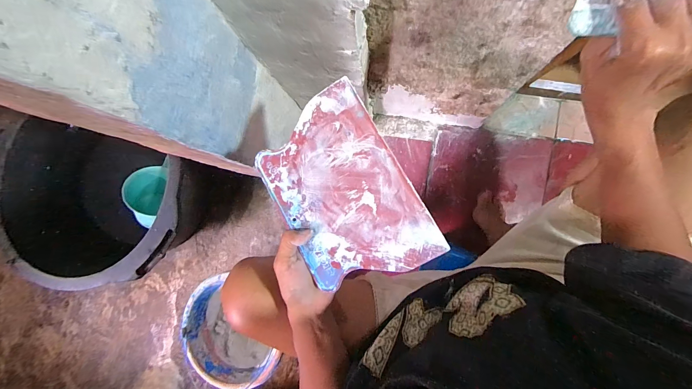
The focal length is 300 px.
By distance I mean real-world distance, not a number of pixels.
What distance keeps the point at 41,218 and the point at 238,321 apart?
2.018 feet

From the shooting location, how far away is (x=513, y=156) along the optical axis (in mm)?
781

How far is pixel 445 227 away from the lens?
0.77 meters

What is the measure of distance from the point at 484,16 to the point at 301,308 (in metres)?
0.43

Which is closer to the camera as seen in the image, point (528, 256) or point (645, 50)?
point (645, 50)

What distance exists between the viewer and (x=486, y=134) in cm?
79.3

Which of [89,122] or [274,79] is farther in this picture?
[274,79]

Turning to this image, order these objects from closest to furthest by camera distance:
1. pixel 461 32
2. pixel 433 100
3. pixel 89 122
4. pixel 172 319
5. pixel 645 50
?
pixel 645 50 → pixel 89 122 → pixel 461 32 → pixel 433 100 → pixel 172 319

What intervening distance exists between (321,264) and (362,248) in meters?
0.05

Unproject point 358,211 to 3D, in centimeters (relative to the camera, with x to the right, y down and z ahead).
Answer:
(1.4, 1.8, 31.8)

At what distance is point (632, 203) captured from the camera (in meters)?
0.31

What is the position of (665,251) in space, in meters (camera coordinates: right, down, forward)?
(0.331, 0.059, 0.306)

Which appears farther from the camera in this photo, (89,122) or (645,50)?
(89,122)

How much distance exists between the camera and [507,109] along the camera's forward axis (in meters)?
0.79

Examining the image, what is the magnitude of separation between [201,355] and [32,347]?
2.379 feet

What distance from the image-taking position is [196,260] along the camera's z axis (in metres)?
0.89

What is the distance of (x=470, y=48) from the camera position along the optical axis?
456mm

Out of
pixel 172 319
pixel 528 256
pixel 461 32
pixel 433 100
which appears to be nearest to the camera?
pixel 461 32

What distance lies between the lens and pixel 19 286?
3.119 ft

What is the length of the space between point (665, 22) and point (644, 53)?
0.03m

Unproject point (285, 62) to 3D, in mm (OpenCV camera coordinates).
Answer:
(-102, -224, 504)

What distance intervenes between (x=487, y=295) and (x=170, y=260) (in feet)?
2.98

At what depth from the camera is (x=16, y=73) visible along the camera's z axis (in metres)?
0.19
